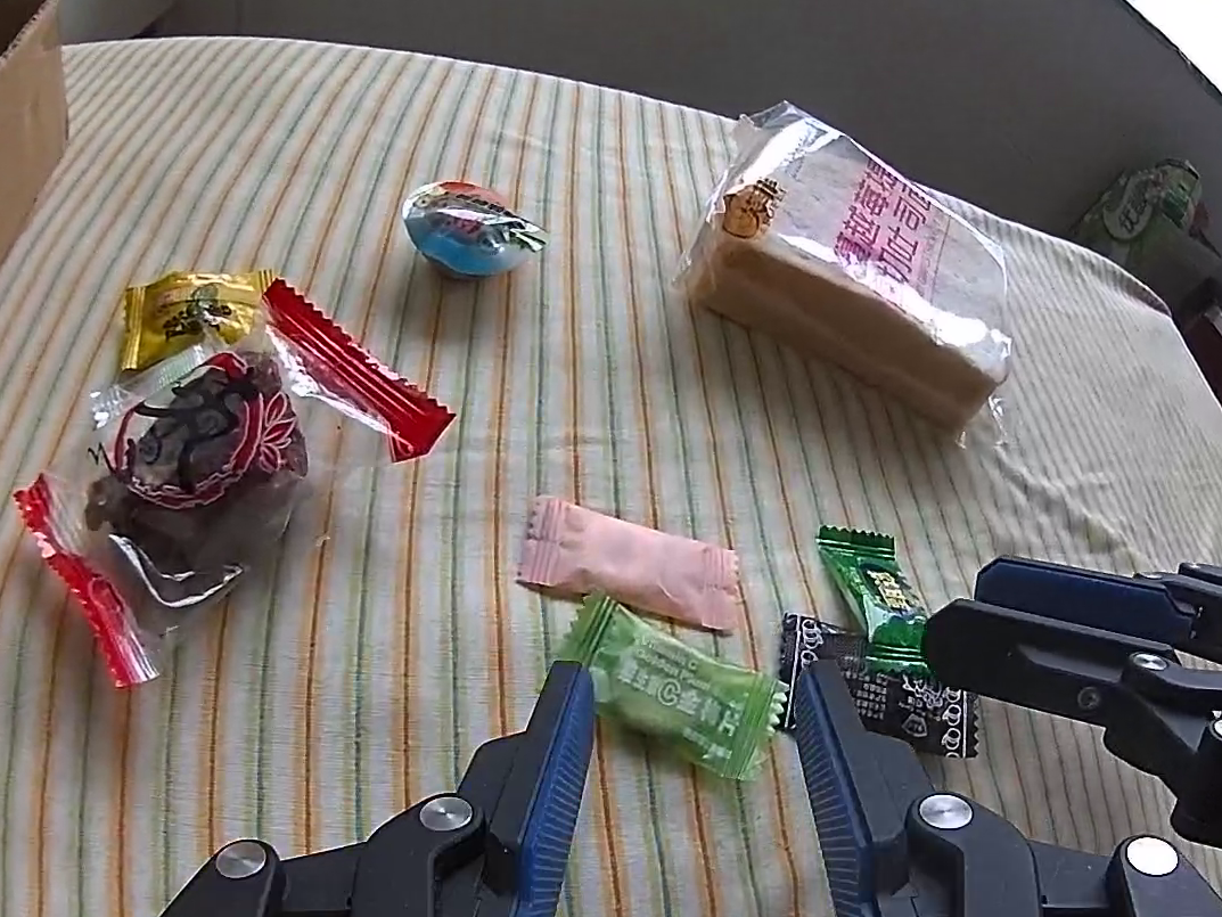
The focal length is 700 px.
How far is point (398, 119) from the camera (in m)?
0.208
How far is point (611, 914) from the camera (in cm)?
11.2
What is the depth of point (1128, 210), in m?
0.727
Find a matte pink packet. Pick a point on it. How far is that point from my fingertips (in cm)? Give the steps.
Where the fingertips would meet: at (693, 682), depth ~ 13.1 cm
Matte pink packet: at (579, 551), depth ~ 14.9 cm
Ahead = object depth - fingertip depth = 14.9 - 13.1 = 1.8 cm
Right of the fingertips ~ -2.5 cm
Down from the fingertips ~ -2.4 cm
Straight-line distance = sqrt(ahead**2 + right**2 + down**2) = sqrt(1.8**2 + (-2.5)**2 + (-2.4)**2) = 3.9 cm
